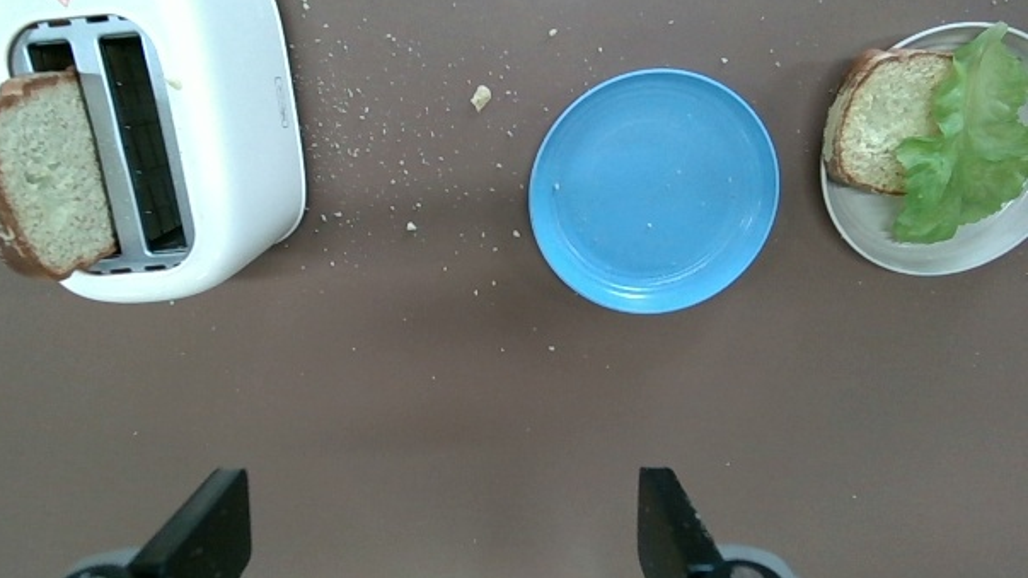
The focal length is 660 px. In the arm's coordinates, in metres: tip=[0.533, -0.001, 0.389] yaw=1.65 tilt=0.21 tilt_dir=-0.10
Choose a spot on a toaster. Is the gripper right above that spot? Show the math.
Toaster: pixel (166, 21)
Spot straight below the gripper: (492, 169)
Offset right in the image ≈ -0.174 m
Offset up in the image ≈ 0.117 m
Image right, in the arm's axes = (cos(yaw), sin(yaw)) = (cos(1.65), sin(1.65)) = (-0.079, 0.997)
Image up, in the arm's axes = (-sin(yaw), cos(yaw)) = (-0.997, -0.079)
Move = offset right · image right + offset up · image up = -0.174 · (-0.079, 0.997) + 0.117 · (-0.997, -0.079) = (-0.103, -0.183) m
New position = tip + move = (0.533, -0.001) + (-0.103, -0.183) = (0.430, -0.184) m
Distance to move = √((-0.103)² + (-0.183)²) = 0.210 m
Lined up (within 0.02 m)? 0.210 ≥ 0.02, so no
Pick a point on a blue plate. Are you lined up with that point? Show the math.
Blue plate: pixel (655, 174)
Spot straight below the gripper: (492, 169)
Offset right in the image ≈ 0.132 m
Offset up in the image ≈ -0.004 m
Image right, in the arm's axes = (cos(yaw), sin(yaw)) = (cos(1.65), sin(1.65)) = (-0.079, 0.997)
Image up, in the arm's axes = (-sin(yaw), cos(yaw)) = (-0.997, -0.079)
Move = offset right · image right + offset up · image up = 0.132 · (-0.079, 0.997) + (-0.004) · (-0.997, -0.079) = (-0.006, 0.132) m
New position = tip + move = (0.533, -0.001) + (-0.006, 0.132) = (0.527, 0.131) m
Distance to move = √((-0.006)² + 0.132²) = 0.132 m
Lined up (within 0.02 m)? 0.132 ≥ 0.02, so no
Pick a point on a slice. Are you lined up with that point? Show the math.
Slice: pixel (29, 164)
Spot straight below the gripper: (492, 169)
Offset right in the image ≈ -0.232 m
Offset up in the image ≈ 0.048 m
Image right, in the arm's axes = (cos(yaw), sin(yaw)) = (cos(1.65), sin(1.65)) = (-0.079, 0.997)
Image up, in the arm's axes = (-sin(yaw), cos(yaw)) = (-0.997, -0.079)
Move = offset right · image right + offset up · image up = -0.232 · (-0.079, 0.997) + 0.048 · (-0.997, -0.079) = (-0.030, -0.235) m
New position = tip + move = (0.533, -0.001) + (-0.030, -0.235) = (0.503, -0.236) m
Distance to move = √((-0.030)² + (-0.235)²) = 0.237 m
Lined up (within 0.02 m)? 0.237 ≥ 0.02, so no
